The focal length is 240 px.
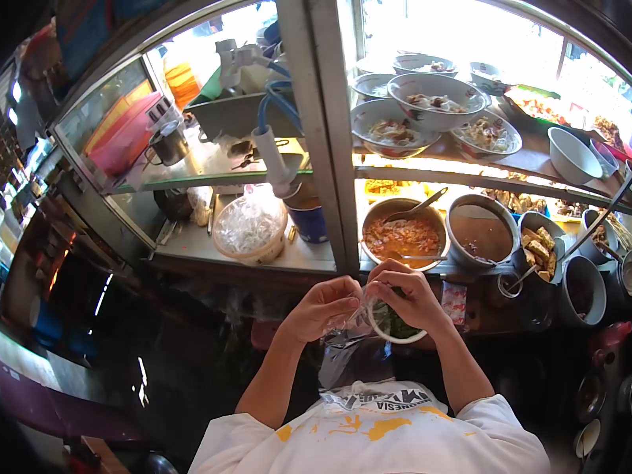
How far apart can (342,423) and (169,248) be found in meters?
0.863

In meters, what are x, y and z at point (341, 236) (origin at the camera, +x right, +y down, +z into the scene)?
(0.054, -0.001, 0.519)

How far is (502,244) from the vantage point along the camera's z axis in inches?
20.56

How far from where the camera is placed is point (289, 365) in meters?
0.349

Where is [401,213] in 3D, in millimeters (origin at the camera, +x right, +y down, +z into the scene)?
(242, -67, 658)

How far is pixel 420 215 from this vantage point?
63.9 cm

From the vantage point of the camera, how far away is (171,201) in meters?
0.796

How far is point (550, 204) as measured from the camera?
623 mm

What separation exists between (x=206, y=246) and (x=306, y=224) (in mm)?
386

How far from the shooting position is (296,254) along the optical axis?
0.730 m

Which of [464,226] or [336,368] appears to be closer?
[336,368]

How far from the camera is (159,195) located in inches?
31.15

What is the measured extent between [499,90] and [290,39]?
1.604ft

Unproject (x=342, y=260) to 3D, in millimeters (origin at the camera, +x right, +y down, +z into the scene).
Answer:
(63, 57, 590)

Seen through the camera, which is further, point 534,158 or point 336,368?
point 534,158

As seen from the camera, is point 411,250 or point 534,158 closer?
point 534,158

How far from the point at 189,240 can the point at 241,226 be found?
0.304 m

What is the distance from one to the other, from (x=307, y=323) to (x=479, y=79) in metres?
0.625

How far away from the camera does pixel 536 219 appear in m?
0.547

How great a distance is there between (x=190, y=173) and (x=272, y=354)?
2.694ft

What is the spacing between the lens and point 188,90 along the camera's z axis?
0.605 meters

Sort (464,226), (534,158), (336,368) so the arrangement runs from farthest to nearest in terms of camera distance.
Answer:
(464,226) > (534,158) > (336,368)

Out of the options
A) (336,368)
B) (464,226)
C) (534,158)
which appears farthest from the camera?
(464,226)
